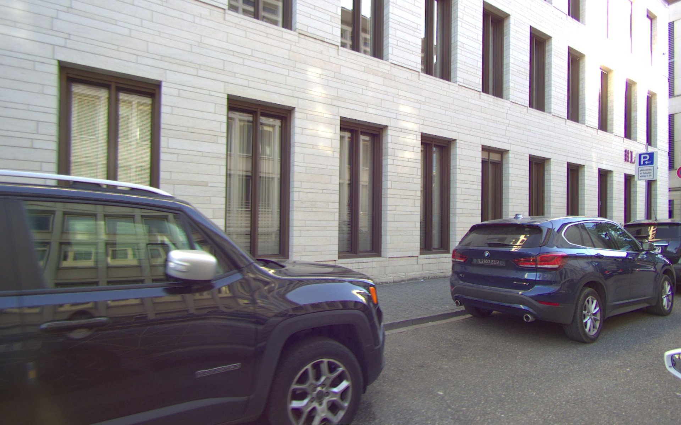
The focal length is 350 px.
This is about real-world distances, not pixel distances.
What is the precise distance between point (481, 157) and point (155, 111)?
8.70 metres

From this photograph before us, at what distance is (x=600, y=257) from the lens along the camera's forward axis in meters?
4.66

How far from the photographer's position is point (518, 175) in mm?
11146

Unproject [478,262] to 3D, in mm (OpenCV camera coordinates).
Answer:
(1852, 628, 4771)

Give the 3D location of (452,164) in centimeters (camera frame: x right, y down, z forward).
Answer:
(306, -136, 975)

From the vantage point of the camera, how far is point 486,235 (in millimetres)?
4942

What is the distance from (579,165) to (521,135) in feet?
13.3

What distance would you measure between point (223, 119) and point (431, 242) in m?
6.36

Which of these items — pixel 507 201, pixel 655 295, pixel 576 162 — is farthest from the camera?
pixel 576 162

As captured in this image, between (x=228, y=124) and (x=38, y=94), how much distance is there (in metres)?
2.82

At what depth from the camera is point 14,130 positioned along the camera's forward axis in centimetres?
480

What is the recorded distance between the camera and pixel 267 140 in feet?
24.2

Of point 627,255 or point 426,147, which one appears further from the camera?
point 426,147

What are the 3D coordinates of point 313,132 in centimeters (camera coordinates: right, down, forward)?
(-62, -164, 723)

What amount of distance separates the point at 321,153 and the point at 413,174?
2627 millimetres

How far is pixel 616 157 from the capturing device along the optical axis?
15.1m

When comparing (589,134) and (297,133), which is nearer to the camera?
(297,133)

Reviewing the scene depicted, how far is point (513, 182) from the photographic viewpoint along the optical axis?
10999 mm

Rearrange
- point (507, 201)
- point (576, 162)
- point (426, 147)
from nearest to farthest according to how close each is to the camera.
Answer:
point (426, 147) < point (507, 201) < point (576, 162)

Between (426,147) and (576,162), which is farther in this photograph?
(576,162)

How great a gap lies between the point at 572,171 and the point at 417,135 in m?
8.51

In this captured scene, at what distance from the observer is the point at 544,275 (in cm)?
424

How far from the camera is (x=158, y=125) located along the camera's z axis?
5765mm
